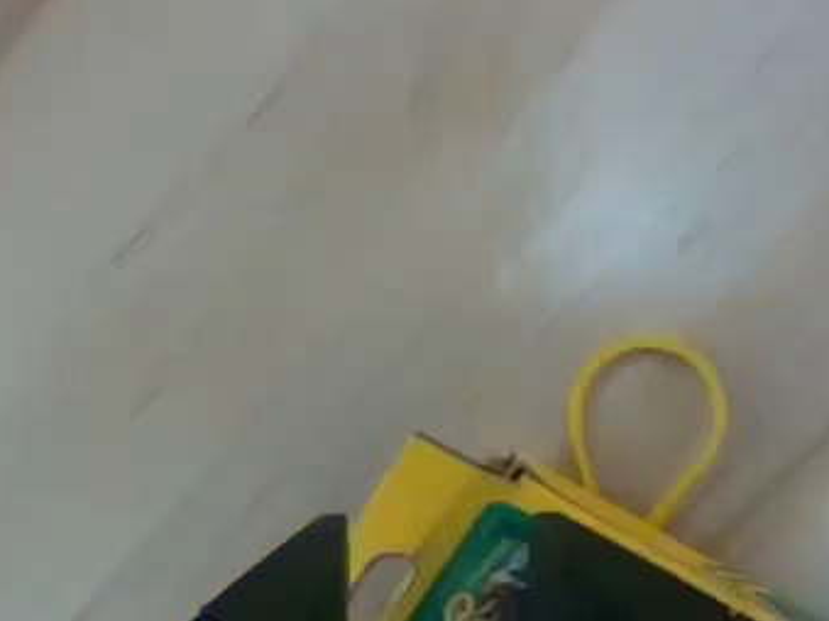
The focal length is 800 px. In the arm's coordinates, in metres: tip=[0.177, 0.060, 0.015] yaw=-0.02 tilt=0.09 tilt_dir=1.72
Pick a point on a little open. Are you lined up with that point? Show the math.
Little open: at (438, 551)
Where the gripper would land: (440, 519)
Offset right in the picture ≈ 0.000 m
Offset up in the picture ≈ -0.004 m
Picture right, in the arm's axes = (cos(yaw), sin(yaw)) = (cos(-0.02), sin(-0.02)) = (1.000, -0.020)
Picture up, in the arm's axes = (-sin(yaw), cos(yaw)) = (0.020, 1.000)
Move = offset right * picture right + offset up * picture up = 0.000 * (1.000, -0.020) + (-0.004) * (0.020, 1.000) = (0.000, -0.004) m
Target = tip + move = (0.177, 0.060) + (0.000, -0.004) = (0.177, 0.056) m
Distance to move = sqrt(0.000^2 + (-0.004)^2) = 0.004 m
Lined up (within 0.02 m)? 0.004 < 0.02, so yes
